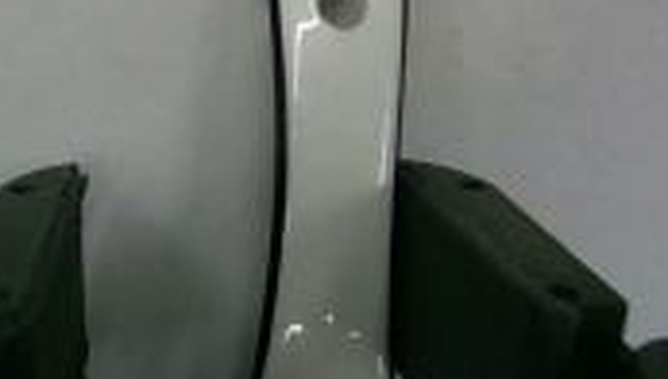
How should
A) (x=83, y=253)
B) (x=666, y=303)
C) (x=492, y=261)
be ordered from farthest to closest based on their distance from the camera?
(x=666, y=303) → (x=83, y=253) → (x=492, y=261)

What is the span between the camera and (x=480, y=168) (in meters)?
0.118

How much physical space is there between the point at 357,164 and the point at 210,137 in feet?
0.088

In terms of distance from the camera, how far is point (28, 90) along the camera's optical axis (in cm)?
10.1

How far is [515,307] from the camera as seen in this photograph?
0.243 ft

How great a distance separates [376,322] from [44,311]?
0.122 ft

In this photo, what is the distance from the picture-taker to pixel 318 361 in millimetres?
90

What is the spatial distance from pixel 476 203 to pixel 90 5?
53 mm

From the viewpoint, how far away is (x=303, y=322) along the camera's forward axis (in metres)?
0.089

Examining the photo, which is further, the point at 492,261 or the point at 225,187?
the point at 225,187

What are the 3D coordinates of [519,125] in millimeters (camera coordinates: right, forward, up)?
(24, 119, 9)

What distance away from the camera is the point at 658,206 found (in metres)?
0.125

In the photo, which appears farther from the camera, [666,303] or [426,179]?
[666,303]

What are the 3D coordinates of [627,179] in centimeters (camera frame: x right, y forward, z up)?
(3.9, 12.3, 0.1)

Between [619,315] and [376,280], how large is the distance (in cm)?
2.7

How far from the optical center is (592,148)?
0.399 feet

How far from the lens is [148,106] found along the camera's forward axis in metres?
0.105

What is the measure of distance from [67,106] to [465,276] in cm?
5.4

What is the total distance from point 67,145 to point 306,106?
35mm

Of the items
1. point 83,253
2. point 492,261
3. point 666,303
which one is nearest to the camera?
point 492,261

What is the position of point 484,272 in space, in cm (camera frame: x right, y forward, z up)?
(1.3, 7.8, -0.7)

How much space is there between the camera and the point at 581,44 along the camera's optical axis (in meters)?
0.120
